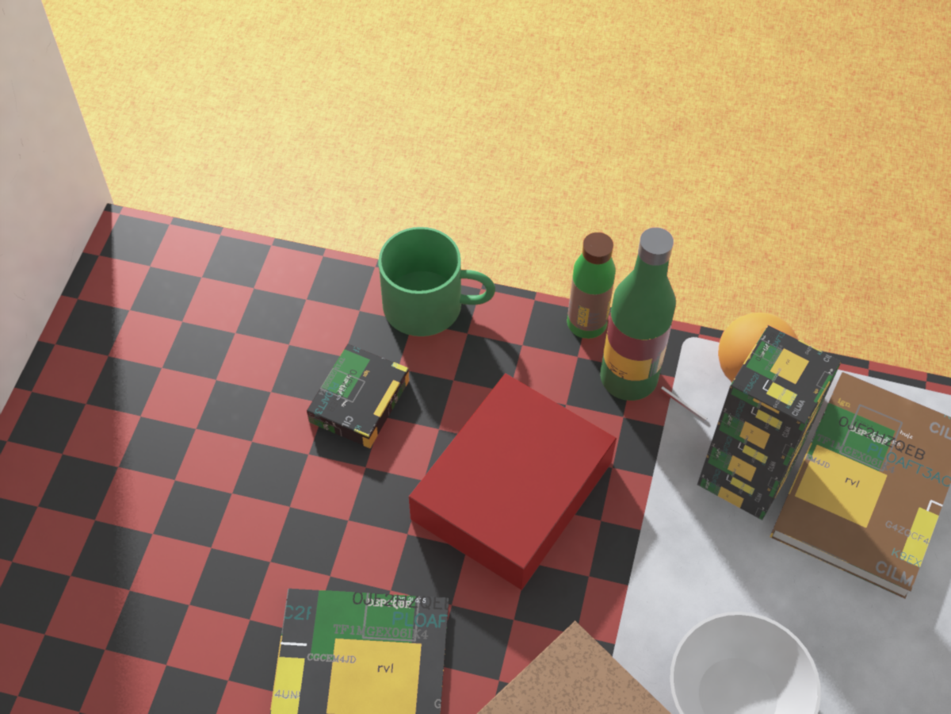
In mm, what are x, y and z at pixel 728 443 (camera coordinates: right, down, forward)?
(232, 80, 1210)

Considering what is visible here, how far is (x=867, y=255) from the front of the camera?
7.567 ft

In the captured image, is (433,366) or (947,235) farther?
(947,235)

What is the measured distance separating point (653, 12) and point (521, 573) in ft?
5.558

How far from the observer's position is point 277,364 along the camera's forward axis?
4.502 feet

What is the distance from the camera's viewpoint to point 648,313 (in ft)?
4.023

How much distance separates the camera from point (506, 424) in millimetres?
1278

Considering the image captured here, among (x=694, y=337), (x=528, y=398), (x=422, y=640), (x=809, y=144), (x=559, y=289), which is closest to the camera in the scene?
(x=422, y=640)

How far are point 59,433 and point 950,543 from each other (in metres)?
0.883

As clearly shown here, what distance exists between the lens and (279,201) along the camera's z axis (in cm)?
236.1

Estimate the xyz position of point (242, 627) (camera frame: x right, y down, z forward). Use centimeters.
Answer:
(-21.6, 25.0, 122.0)

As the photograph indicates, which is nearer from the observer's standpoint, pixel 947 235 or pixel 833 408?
pixel 833 408

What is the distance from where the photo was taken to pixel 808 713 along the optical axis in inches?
45.20

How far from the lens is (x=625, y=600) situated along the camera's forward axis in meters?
1.236

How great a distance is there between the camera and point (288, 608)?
121.9cm

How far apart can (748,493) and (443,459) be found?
0.959 feet

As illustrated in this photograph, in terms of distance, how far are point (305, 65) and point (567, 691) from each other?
1.705 metres
